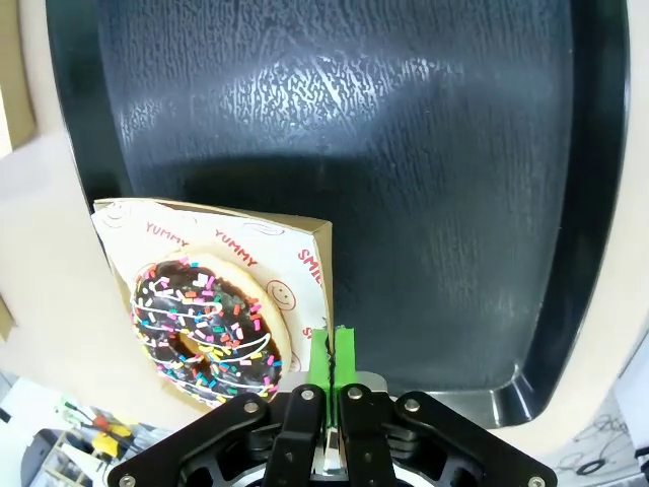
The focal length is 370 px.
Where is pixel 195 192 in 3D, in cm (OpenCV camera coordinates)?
(-7.6, -3.4, 19.7)

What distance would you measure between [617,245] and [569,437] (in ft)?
0.72

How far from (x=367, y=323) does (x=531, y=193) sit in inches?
4.85

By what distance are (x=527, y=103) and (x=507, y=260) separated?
85 mm

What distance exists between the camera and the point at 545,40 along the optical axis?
129mm

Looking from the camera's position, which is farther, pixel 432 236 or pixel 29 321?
pixel 29 321

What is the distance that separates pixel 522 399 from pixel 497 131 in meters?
0.19

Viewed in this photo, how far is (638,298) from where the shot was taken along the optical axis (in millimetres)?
189

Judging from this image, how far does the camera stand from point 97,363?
32.4 centimetres

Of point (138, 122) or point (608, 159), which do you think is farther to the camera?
point (138, 122)

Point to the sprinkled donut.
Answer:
[208, 326]

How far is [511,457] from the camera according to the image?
7.1cm

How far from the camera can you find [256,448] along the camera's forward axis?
94mm

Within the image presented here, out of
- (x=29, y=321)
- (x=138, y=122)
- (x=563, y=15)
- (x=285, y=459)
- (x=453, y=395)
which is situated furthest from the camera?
(x=29, y=321)

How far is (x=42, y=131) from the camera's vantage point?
19.6cm

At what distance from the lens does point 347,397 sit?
10.1 cm

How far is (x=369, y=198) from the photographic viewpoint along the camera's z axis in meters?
0.18

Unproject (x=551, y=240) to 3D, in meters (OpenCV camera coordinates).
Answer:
(0.122, -0.006, 0.178)
